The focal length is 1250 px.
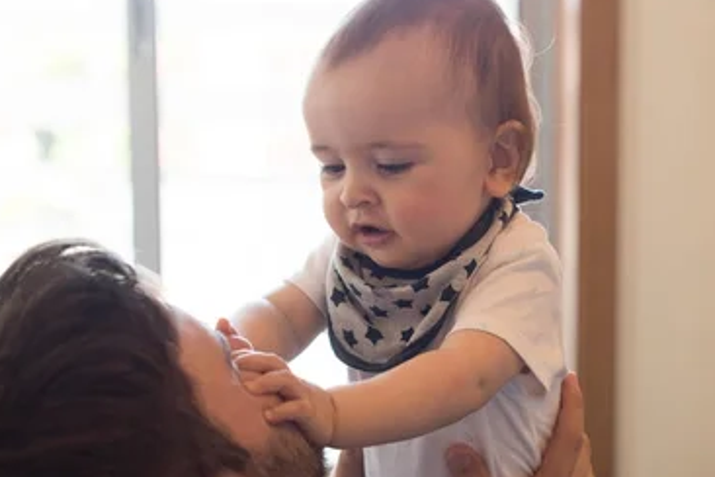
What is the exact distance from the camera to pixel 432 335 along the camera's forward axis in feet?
3.33

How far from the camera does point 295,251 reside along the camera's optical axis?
257cm

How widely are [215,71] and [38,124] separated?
368mm

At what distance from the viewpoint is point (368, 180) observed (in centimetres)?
98

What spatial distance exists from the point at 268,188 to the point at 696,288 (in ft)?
2.89

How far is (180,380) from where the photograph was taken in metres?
0.73

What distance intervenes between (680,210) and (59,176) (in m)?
1.24

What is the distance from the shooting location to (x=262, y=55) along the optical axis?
2526mm

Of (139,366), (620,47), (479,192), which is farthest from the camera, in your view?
(620,47)

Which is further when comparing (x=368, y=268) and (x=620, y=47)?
(x=620, y=47)

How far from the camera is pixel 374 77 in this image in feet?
3.18

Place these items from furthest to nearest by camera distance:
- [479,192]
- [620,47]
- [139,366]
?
[620,47] > [479,192] > [139,366]

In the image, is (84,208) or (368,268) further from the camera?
(84,208)

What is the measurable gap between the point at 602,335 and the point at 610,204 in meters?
0.26

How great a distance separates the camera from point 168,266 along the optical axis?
8.38ft

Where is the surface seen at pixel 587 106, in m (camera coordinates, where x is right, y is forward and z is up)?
(0.44, 2.39, 0.25)

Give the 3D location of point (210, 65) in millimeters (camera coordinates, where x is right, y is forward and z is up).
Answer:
(-294, 2524, 344)

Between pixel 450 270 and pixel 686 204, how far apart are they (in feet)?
5.03

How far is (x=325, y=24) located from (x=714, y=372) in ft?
3.43

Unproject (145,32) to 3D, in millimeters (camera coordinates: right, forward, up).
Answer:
(-413, 2478, 402)

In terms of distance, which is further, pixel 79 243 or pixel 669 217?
pixel 669 217

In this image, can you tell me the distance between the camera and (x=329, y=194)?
1.01m

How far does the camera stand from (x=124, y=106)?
2512 mm
